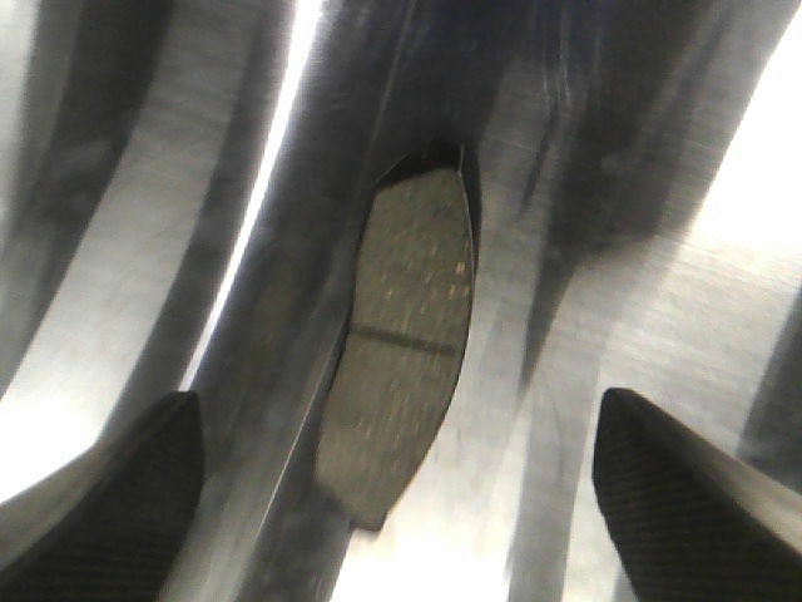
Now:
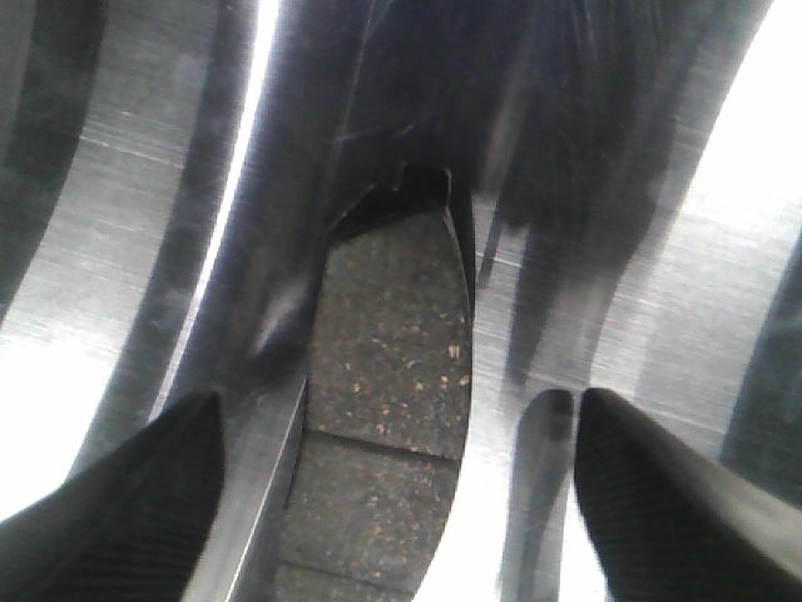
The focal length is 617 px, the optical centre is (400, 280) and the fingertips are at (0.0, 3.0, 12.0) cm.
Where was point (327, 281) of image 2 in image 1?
[372, 215]
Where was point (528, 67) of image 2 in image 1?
[517, 75]
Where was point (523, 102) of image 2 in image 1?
[514, 99]
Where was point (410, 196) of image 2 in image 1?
[432, 156]
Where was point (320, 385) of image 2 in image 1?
[362, 294]
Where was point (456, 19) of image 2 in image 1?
[471, 42]
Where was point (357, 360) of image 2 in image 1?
[391, 275]
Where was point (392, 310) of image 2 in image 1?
[418, 237]
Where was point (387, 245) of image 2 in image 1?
[417, 190]
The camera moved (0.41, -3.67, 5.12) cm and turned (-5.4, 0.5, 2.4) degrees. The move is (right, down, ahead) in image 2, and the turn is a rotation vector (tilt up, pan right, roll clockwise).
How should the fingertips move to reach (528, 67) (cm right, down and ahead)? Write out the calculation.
Match in image 1: (517, 75)
Lens distortion: small
With the camera's turn undone = (517, 75) rotated by (5.4, -0.5, -2.4) degrees = (505, 4)
Disparity in y = 4 − 67 = -63 px
Pixels from centre = 4 − 280 = -276 px
Depth = (focal length × move down − pixels from centre × move ahead) ÷ disparity = (617 × (-3.67) − (-276) × 5.12) ÷ (-63) = (-2264.39 − (-1413.12)) ÷ (-63) = -851.27 ÷ (-63) = 13.5 cm
Right of the camera = (x − centre x) × depth ÷ focal length = (528 − 400) × 13.5 ÷ 617 = 2.8 cm
Down from the camera = (y − centre y) × depth ÷ focal length = (67 − 280) × 13.5 ÷ 617 = -4.7 cm
From the fingertips = (right, down, depth) − fingertips = (2.8, -4.7, 13.5) − (0.0, 3.0, 12.0) = (2.8, -7.7, 1.5) cm
If I closed now, would that point be between the fingertips? no
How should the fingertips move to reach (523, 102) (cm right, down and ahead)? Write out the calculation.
Match in image 1: (514, 99)
Lens distortion: small
With the camera's turn undone = (514, 99) rotated by (5.4, -0.5, -2.4) degrees = (503, 29)
Disparity in y = 29 − 102 = -73 px
Pixels from centre = 29 − 280 = -251 px
Depth = (focal length × move down − pixels from centre × move ahead) ÷ disparity = (617 × (-3.67) − (-251) × 5.12) ÷ (-73) = (-2264.39 − (-1285.12)) ÷ (-73) = -979.27 ÷ (-73) = 13.4 cm
Right of the camera = (x − centre x) × depth ÷ focal length = (523 − 400) × 13.4 ÷ 617 = 2.7 cm
Down from the camera = (y − centre y) × depth ÷ focal length = (102 − 280) × 13.4 ÷ 617 = -3.9 cm
From the fingertips = (right, down, depth) − fingertips = (2.7, -3.9, 13.4) − (0.0, 3.0, 12.0) = (2.7, -6.9, 1.4) cm
If I closed now, would that point be between the fingertips? no
